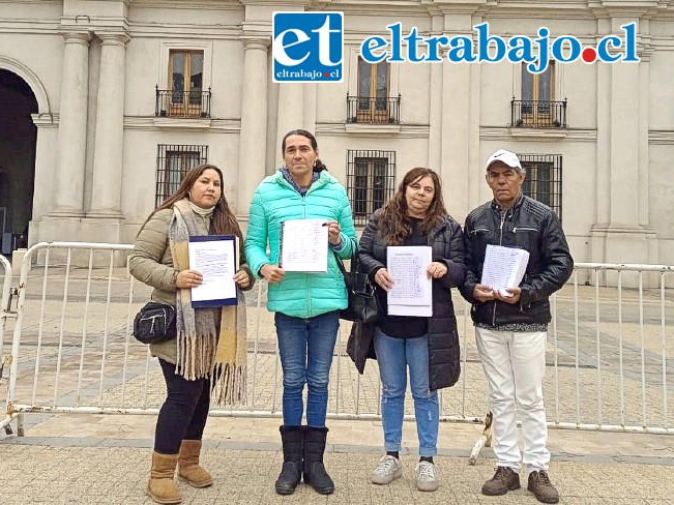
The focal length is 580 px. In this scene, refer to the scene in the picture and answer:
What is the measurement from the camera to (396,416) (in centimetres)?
382

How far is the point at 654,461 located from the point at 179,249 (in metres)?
3.85

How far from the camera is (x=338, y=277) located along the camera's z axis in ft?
12.3

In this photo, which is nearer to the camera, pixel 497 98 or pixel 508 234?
pixel 508 234

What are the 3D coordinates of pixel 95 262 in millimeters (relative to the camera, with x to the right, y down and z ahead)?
(-7983, 326, 19091)

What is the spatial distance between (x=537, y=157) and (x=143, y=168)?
1451 centimetres

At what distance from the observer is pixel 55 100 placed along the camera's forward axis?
21.1 m

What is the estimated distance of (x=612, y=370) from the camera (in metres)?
7.70

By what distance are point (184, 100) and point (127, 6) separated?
388cm

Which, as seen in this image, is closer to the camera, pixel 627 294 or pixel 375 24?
pixel 627 294

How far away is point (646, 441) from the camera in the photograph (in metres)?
4.96

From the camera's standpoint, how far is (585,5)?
20901mm

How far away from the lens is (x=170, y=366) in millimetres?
3502

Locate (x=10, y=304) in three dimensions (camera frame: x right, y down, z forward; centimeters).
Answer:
(-257, 41, 455)

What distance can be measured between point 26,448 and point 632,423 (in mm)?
5154

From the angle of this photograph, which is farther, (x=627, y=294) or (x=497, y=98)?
(x=497, y=98)

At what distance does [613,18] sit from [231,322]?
866 inches

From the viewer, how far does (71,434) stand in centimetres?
467

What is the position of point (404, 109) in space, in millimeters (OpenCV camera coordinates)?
(2481, -5287, 21344)

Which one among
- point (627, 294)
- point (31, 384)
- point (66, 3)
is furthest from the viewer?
point (66, 3)

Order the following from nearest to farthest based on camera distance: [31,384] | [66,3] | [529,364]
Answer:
[529,364]
[31,384]
[66,3]

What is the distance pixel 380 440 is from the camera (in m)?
4.78

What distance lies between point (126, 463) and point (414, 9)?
20.4 m
